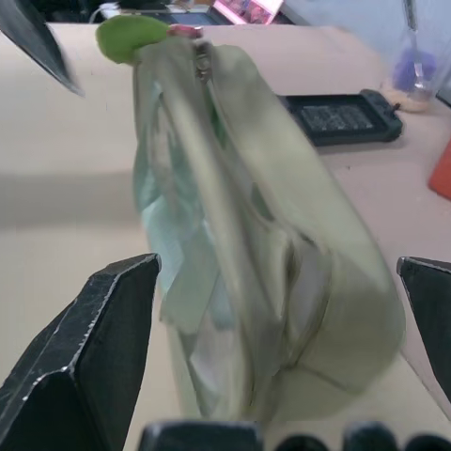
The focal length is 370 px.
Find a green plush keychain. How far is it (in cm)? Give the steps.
Location: (130, 38)
Edges: (102, 54), (151, 17)
Apparent span = √((151 - 102)² + (54 - 17)²) = 61 px
Physical span ≈ 4.3 cm
Distance = focal length × physical span / apparent span = 370 × 4.3 / 61 = 26.1 cm
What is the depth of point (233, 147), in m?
0.197
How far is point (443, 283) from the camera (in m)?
0.083
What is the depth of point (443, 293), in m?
0.083
